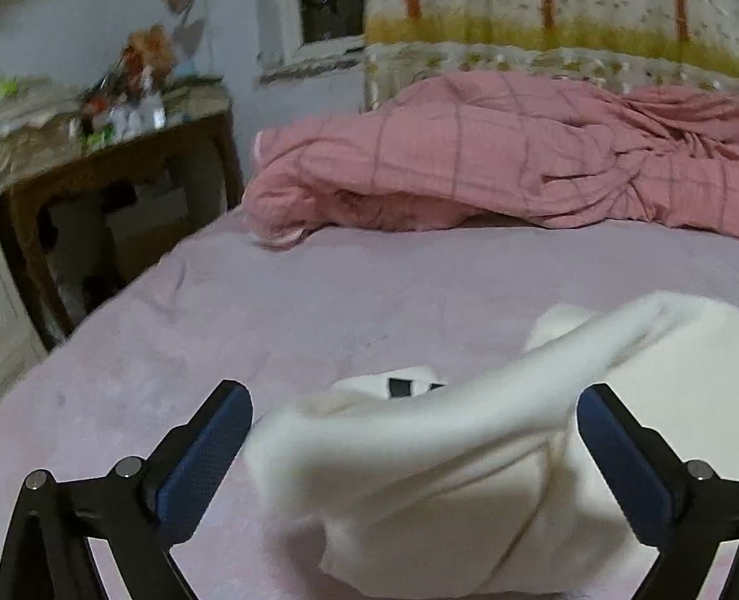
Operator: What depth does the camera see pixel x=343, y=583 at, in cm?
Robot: 16.9 centimeters
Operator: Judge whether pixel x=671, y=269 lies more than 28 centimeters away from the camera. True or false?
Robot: true
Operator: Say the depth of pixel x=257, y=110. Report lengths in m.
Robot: 1.249 meters
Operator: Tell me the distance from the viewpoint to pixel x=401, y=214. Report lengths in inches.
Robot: 22.7 inches
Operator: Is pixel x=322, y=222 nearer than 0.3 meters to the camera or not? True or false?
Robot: false
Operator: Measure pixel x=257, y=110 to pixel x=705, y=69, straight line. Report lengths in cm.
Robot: 154.5 centimeters
